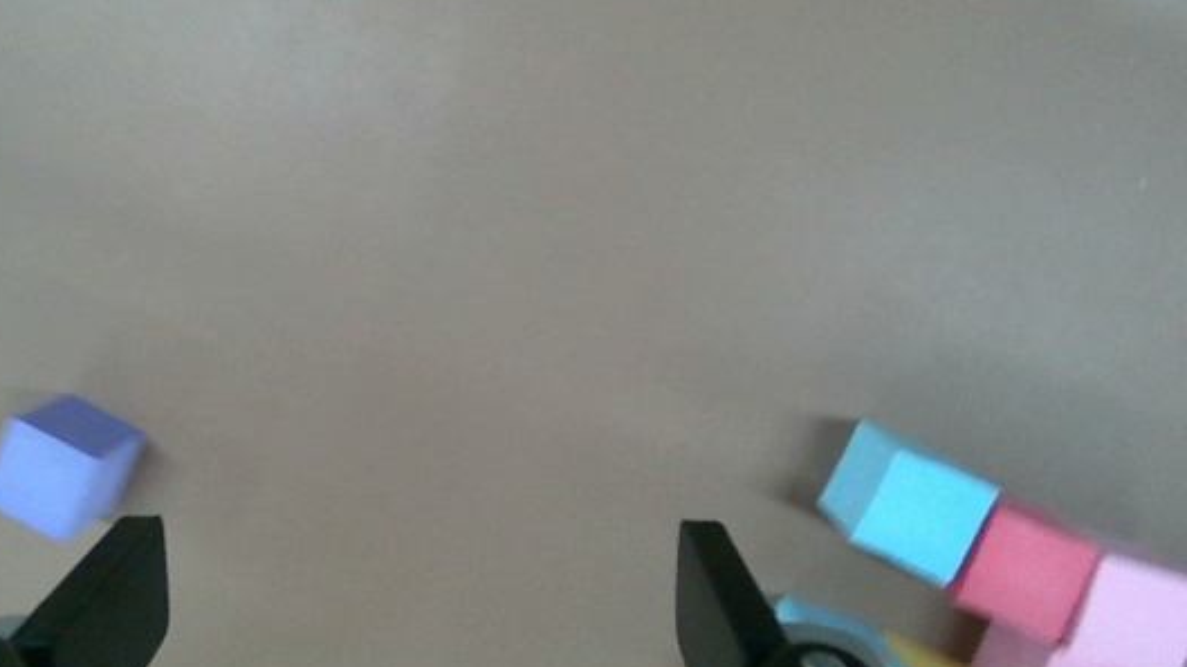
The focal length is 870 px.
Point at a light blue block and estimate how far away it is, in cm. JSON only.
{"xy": [811, 623], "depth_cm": 52.8}
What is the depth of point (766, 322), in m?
0.54
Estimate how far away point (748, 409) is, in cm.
54.6
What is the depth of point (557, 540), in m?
0.56
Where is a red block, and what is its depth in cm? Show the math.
Location: (1024, 578)
Endpoints: (975, 549), (1082, 596)
Span in pixels = √((1082 − 975)² + (596 − 549)²) = 117 px
Physical span ≈ 6.0 cm
Distance from the camera = focal length × physical span ÷ span in pixels = 870 × 6.0 ÷ 117 = 44.6 cm
